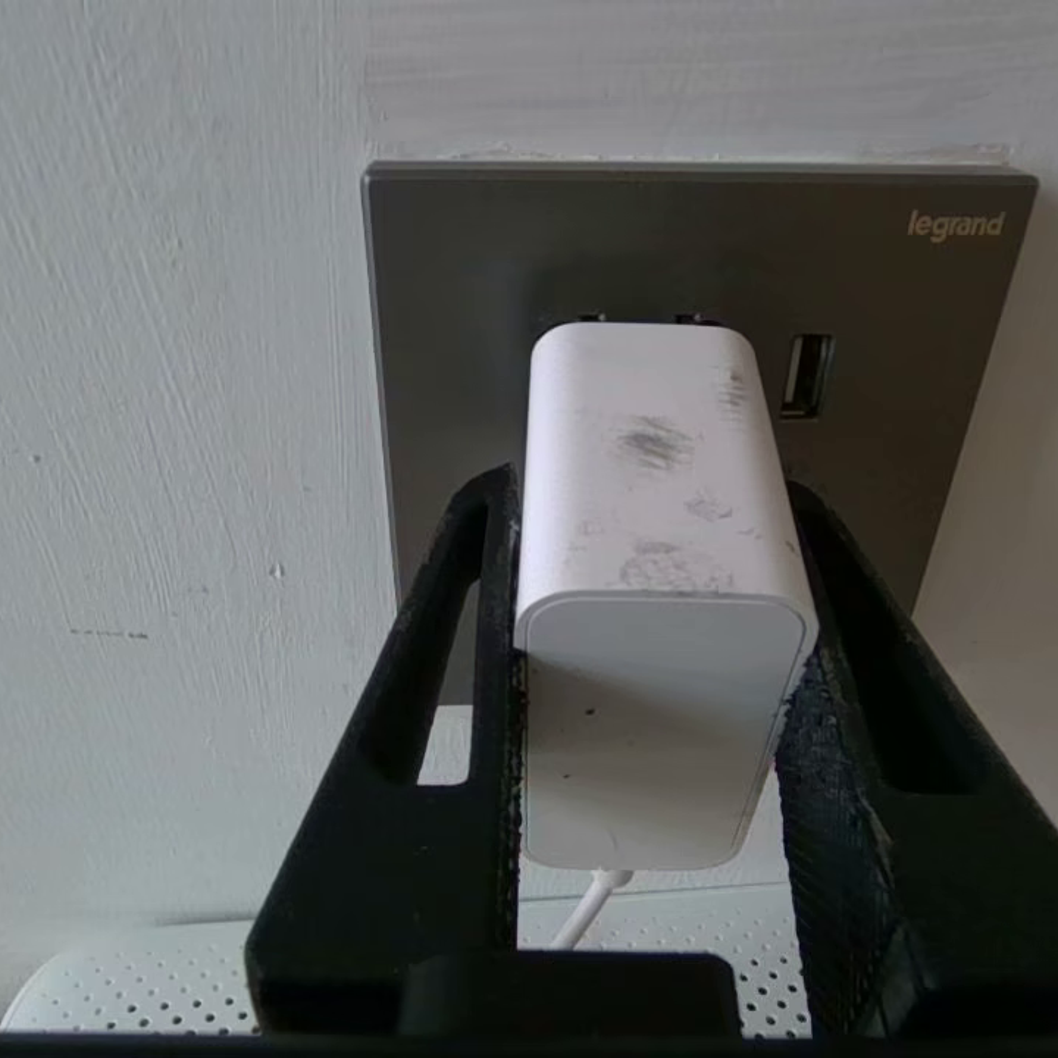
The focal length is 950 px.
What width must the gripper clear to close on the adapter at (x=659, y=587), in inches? roughly 1.2 inches
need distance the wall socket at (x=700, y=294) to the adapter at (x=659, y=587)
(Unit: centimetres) Roughly 5.3 centimetres.
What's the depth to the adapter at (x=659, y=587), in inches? That's 3.7 inches.
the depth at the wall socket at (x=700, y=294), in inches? That's 5.1 inches.
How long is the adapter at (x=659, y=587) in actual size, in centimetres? My estimate is 7.1 centimetres.
